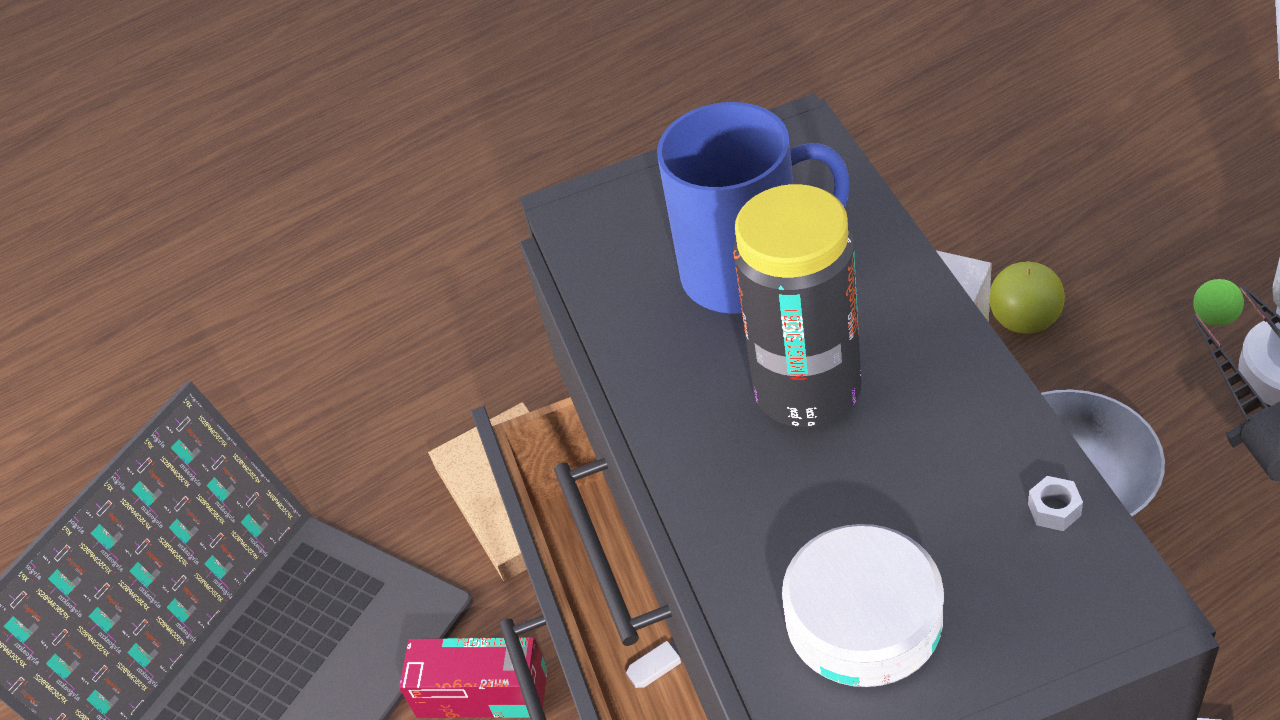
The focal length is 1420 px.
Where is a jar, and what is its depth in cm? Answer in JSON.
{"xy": [799, 304], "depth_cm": 78.5}
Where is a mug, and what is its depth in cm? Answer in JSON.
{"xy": [722, 161], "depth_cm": 94.9}
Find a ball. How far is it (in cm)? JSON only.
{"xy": [1218, 302], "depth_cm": 127.6}
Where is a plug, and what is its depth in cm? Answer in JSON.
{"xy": [653, 664], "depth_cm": 112.5}
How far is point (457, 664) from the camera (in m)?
1.294
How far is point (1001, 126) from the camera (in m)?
1.740
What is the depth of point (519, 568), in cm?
141.6
